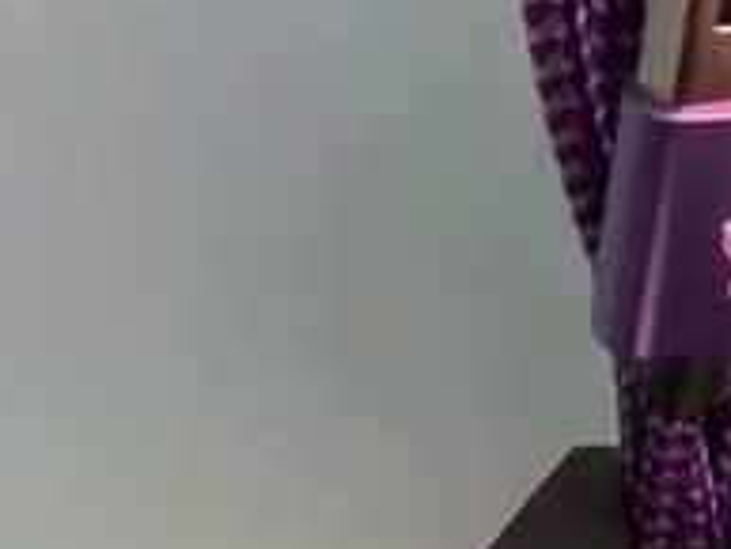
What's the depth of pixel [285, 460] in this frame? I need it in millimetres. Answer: About 131 millimetres.
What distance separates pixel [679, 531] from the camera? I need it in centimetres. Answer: Approximately 8.5 centimetres.
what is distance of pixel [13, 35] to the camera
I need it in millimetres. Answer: 126 millimetres.
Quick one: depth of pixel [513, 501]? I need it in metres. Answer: The camera is 0.129 metres from pixel [513, 501].
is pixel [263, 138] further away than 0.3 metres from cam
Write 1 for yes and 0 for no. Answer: 0
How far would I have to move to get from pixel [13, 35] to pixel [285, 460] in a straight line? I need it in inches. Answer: Around 1.9 inches, point to point.
